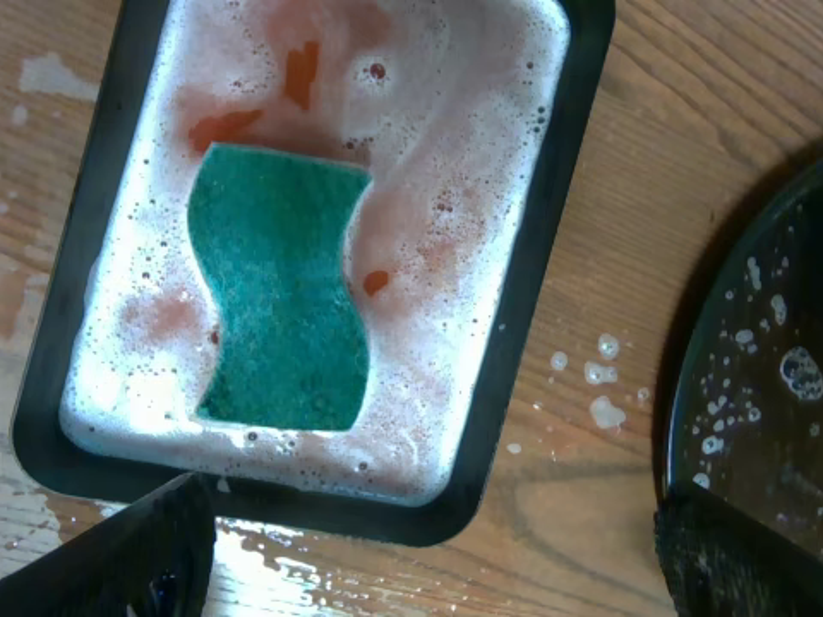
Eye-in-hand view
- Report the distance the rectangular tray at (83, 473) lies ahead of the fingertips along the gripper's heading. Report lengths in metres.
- 0.096 m
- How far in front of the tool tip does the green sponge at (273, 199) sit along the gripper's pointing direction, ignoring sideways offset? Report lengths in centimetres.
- 14.8 cm
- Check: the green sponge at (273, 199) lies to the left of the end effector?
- Yes
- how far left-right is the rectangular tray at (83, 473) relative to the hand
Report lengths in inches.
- Left 5.4 in
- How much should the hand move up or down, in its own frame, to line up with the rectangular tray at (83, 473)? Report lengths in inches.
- Down 3.2 in
